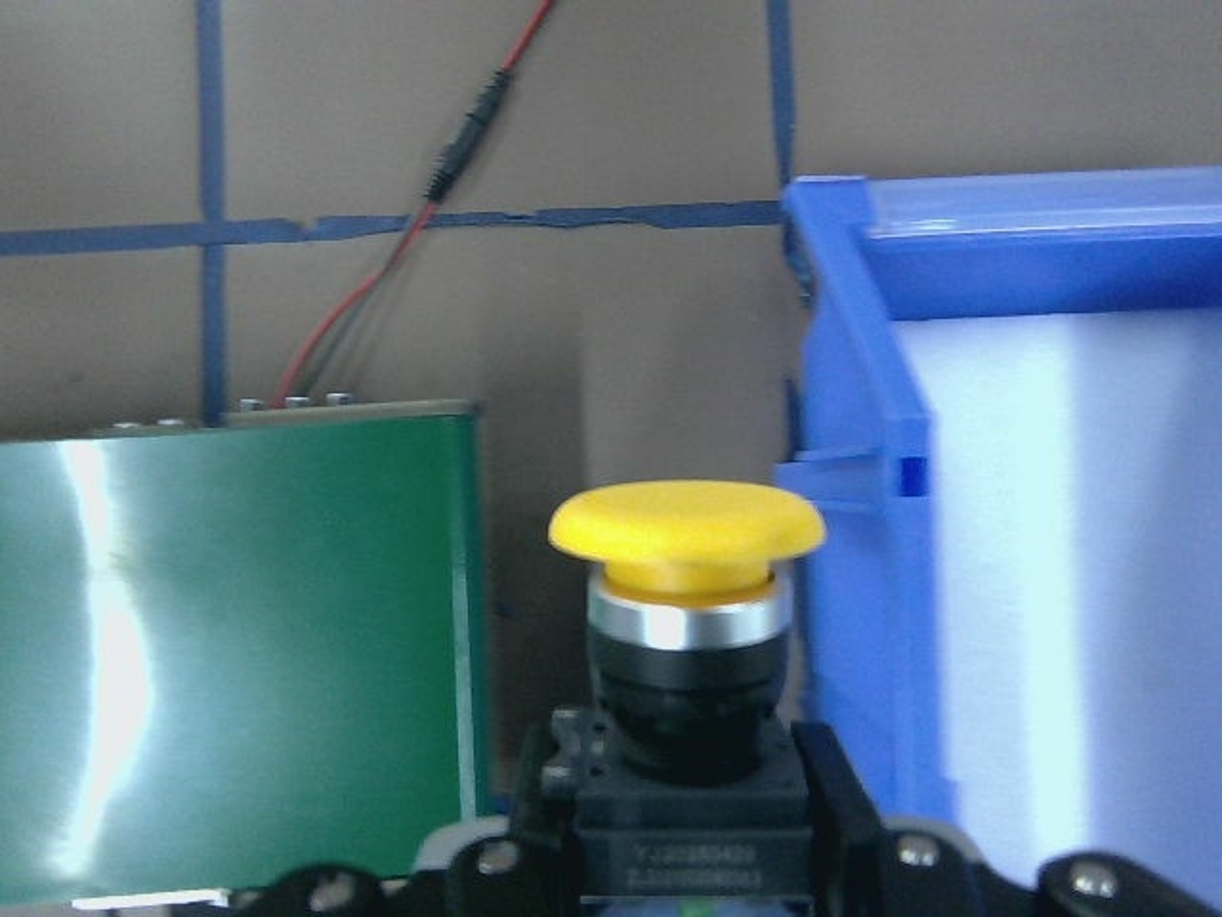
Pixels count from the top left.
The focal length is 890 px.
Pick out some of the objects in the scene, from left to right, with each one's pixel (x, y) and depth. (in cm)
- green board: [251, 654], 29.0 cm
- blue plastic bin: [1011, 451], 34.5 cm

